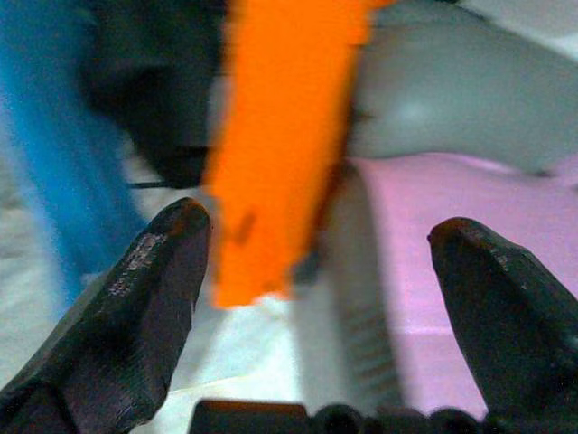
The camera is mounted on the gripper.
the surface at (x=545, y=317) camera range:
6.3 cm
the surface at (x=79, y=306) camera range:
6.4 cm
the surface at (x=151, y=310) camera range:
6.4 cm
the surface at (x=164, y=234) camera range:
7.7 cm
the surface at (x=172, y=205) camera range:
9.8 cm
